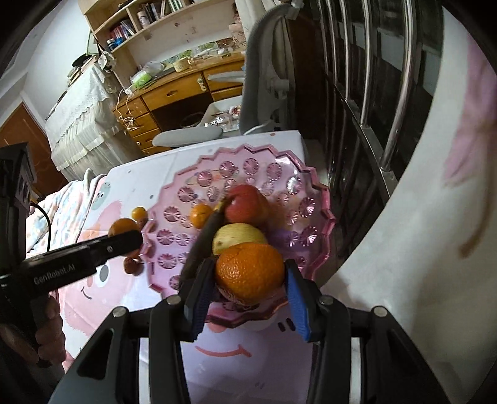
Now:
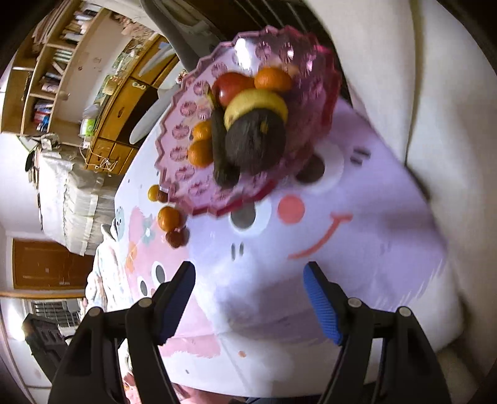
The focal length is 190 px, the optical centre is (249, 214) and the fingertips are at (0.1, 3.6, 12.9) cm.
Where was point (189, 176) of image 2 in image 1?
[166, 243]
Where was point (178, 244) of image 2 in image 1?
[130, 271]
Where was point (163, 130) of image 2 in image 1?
[173, 182]
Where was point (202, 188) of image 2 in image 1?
[169, 263]
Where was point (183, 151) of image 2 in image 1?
[177, 214]
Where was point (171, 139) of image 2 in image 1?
[174, 195]
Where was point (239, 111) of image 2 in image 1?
[231, 242]
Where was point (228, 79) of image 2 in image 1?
[246, 195]
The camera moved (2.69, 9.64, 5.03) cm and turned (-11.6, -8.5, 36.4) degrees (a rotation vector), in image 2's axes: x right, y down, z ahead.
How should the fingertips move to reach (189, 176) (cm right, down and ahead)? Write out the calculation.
Same point in image 1: (166, 243)
Lens distortion: too large to triangulate
Depth by eye ≈ 25.0 cm
Right of the camera ≈ -8.3 cm
Down from the camera ≈ -5.3 cm
From the fingertips = (right, down, depth) - fingertips = (-8.3, -5.3, 25.0) - (0.1, 3.6, 12.9) = (-8.4, -8.9, 12.1) cm
If I closed now, would that point be between the fingertips? no
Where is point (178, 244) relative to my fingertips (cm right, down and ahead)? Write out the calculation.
Same point in image 1: (130, 271)
Lens distortion: too large to triangulate
Depth by eye ≈ 30.2 cm
Right of the camera ≈ -12.0 cm
Down from the camera ≈ 5.0 cm
From the fingertips = (right, down, depth) - fingertips = (-12.0, 5.0, 30.2) - (0.1, 3.6, 12.9) = (-12.1, 1.4, 17.3) cm
If I closed now, would that point be between the fingertips? no
